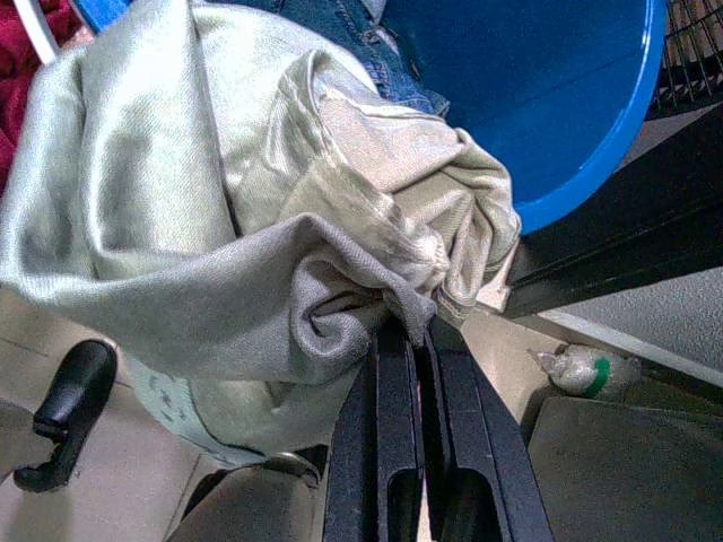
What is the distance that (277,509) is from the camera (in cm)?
23.3

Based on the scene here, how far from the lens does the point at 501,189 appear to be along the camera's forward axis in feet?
0.421

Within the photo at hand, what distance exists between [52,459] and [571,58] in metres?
0.703

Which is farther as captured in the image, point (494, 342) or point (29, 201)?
point (494, 342)

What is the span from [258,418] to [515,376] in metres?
0.686

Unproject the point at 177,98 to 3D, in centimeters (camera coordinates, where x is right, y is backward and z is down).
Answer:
(-4.6, -11.5, -4.2)

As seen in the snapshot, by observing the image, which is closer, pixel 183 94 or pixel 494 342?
pixel 183 94

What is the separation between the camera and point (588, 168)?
23.8 cm

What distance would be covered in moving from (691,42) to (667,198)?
0.141m

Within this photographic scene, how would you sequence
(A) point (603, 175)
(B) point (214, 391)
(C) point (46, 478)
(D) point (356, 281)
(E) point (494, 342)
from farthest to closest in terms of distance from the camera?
1. (E) point (494, 342)
2. (C) point (46, 478)
3. (A) point (603, 175)
4. (B) point (214, 391)
5. (D) point (356, 281)

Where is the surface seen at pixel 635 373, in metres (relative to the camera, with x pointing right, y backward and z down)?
(0.414, -0.687, 0.160)

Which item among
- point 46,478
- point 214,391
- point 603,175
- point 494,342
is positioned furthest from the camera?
point 494,342

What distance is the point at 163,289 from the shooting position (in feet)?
0.297

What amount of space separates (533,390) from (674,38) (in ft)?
1.823

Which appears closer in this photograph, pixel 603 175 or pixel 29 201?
pixel 29 201

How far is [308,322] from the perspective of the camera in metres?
0.099

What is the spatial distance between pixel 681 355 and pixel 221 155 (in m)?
0.728

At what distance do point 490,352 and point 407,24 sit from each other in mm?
505

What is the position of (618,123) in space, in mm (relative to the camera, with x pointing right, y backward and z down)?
(139, -245, -77)

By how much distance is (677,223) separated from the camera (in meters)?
0.384

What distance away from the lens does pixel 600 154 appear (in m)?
0.240

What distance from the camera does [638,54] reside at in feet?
0.835

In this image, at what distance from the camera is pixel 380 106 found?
0.405 ft
